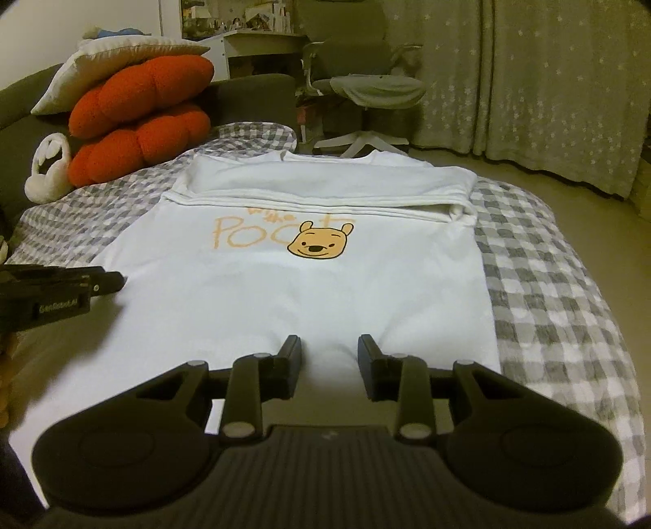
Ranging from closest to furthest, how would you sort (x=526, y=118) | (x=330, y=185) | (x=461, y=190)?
(x=461, y=190), (x=330, y=185), (x=526, y=118)

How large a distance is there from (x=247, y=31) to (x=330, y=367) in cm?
130.0

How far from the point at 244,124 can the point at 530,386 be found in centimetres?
71.8

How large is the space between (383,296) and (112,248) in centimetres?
26.0

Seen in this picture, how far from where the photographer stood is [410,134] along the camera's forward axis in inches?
64.14

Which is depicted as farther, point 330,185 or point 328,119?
point 328,119

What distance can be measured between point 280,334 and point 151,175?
0.401m

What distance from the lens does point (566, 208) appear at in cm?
113.4

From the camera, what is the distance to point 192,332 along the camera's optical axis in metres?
0.175

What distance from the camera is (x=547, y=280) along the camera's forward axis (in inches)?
7.71

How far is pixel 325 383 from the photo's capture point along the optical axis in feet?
0.480

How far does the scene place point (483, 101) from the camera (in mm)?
1319

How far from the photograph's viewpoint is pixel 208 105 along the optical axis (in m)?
0.627

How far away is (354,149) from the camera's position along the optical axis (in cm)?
141.0

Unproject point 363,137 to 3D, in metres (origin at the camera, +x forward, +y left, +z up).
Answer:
(1.449, -0.190, 0.686)

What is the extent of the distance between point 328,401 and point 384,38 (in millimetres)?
1807

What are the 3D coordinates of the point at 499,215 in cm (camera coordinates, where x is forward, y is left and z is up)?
(27.5, -18.0, 5.8)

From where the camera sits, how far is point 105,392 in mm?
136

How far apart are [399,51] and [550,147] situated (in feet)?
3.333

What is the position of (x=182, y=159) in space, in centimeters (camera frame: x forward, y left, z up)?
(49.2, 26.8, 20.7)

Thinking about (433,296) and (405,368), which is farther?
(433,296)

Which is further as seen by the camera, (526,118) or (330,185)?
(526,118)

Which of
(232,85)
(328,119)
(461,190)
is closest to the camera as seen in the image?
(461,190)
